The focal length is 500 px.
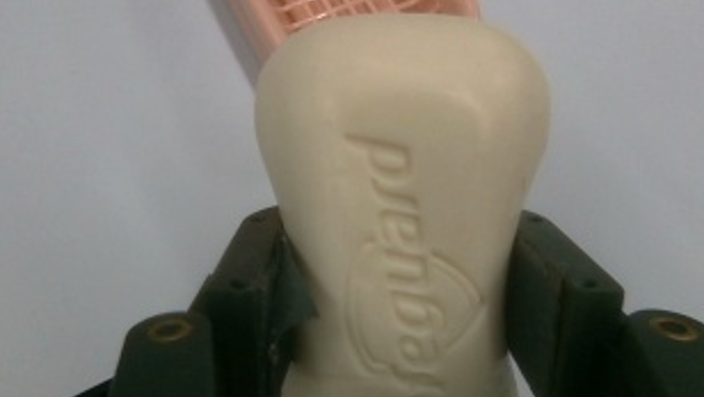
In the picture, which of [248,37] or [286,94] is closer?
[286,94]

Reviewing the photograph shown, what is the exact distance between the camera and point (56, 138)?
20.4 centimetres

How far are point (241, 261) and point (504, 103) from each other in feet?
0.160

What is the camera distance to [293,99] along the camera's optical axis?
3.14 inches

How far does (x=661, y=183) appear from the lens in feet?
0.735

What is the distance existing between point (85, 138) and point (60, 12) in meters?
0.064

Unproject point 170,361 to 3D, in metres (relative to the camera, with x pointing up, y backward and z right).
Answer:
(-0.020, -0.061, -0.023)

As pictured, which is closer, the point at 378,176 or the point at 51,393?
the point at 378,176

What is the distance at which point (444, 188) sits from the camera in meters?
0.079

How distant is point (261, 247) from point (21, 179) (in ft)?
0.540

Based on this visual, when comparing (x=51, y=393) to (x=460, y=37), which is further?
(x=51, y=393)

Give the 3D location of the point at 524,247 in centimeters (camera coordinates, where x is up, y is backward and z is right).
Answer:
(-0.8, -8.5, 3.0)

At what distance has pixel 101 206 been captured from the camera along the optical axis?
0.649 feet

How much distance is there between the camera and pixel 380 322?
0.081 m

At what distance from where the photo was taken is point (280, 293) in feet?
0.269

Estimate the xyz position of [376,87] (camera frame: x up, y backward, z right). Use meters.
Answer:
(0.017, -0.077, 0.004)

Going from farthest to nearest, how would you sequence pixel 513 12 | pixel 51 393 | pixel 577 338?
pixel 513 12, pixel 51 393, pixel 577 338

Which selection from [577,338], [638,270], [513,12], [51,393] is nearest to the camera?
[577,338]

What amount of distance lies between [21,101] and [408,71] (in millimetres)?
198

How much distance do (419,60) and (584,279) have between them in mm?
42

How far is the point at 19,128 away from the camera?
0.670 feet

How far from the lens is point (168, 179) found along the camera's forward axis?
0.668 ft
